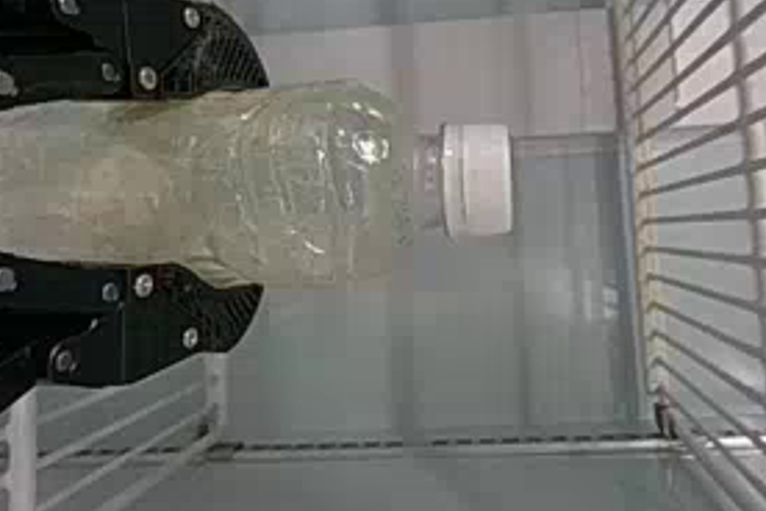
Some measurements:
**How wide is the white cap at (478, 145), for grasping purposes? Tell me briefly.**
roughly 1.7 cm

**Need the white cap at (478, 145)'s length. Tell me briefly.**
About 2.9 cm, I think.

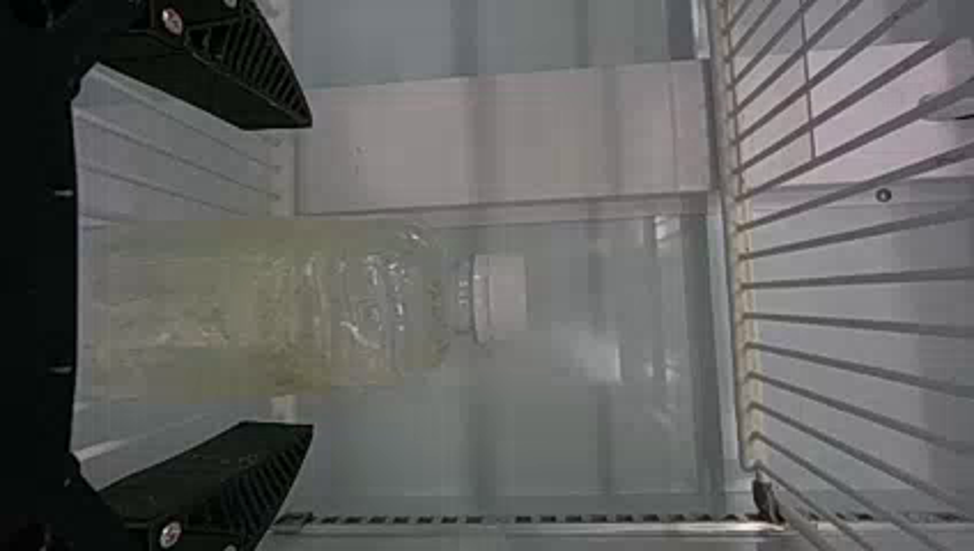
**How wide is the bottle at (272, 306), for grasping purposes? Tell me briefly.**
roughly 5.7 cm

**Need the bottle at (272, 306)'s length. Tell me briefly.**
About 14.0 cm, I think.

